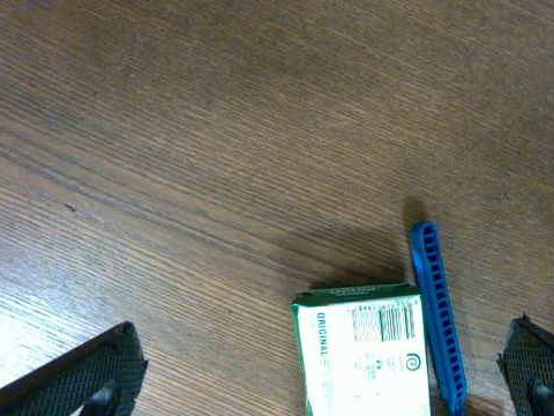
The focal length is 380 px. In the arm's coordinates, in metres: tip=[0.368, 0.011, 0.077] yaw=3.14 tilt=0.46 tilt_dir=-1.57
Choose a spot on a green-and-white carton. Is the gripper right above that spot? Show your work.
Green-and-white carton: pixel (360, 331)
Spot straight below the gripper: (324, 281)
Offset right in the picture ≈ 0.015 m
Offset up in the picture ≈ -0.017 m
Picture right, in the arm's axes = (cos(yaw), sin(yaw)) = (cos(3.14), sin(3.14)) = (-1.000, 0.002)
Picture up, in the arm's axes = (-sin(yaw), cos(yaw)) = (-0.002, -1.000)
Move = offset right · picture right + offset up · picture up = 0.015 · (-1.000, 0.002) + (-0.017) · (-0.002, -1.000) = (-0.015, 0.017) m
New position = tip + move = (0.368, 0.011) + (-0.015, 0.017) = (0.353, 0.028) m
Distance to move = √((-0.015)² + 0.017²) = 0.023 m
Lined up (within 0.02 m)? 0.023 ≥ 0.02, so no
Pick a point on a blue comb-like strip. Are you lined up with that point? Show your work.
Blue comb-like strip: pixel (424, 231)
Spot straight below the gripper: (324, 281)
Offset right in the picture ≈ 0.046 m
Offset up in the picture ≈ 0.023 m
Picture right, in the arm's axes = (cos(yaw), sin(yaw)) = (cos(3.14), sin(3.14)) = (-1.000, 0.002)
Picture up, in the arm's axes = (-sin(yaw), cos(yaw)) = (-0.002, -1.000)
Move = offset right · picture right + offset up · picture up = 0.046 · (-1.000, 0.002) + 0.023 · (-0.002, -1.000) = (-0.046, -0.023) m
New position = tip + move = (0.368, 0.011) + (-0.046, -0.023) = (0.322, -0.012) m
Distance to move = √((-0.046)² + (-0.023)²) = 0.051 m
Lined up (within 0.02 m)? 0.051 ≥ 0.02, so no
